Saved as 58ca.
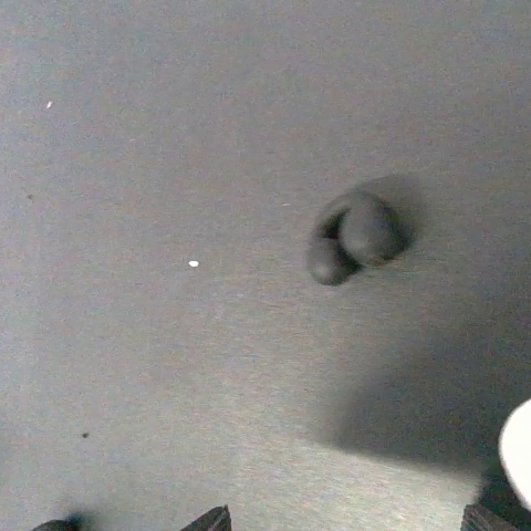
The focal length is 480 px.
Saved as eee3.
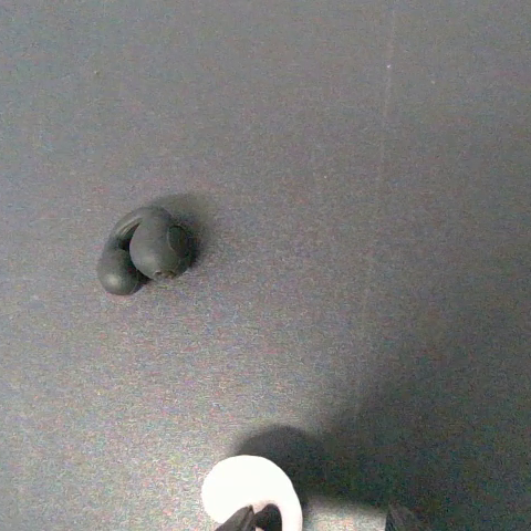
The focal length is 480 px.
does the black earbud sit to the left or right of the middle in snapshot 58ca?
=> Right.
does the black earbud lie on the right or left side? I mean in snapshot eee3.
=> Left.
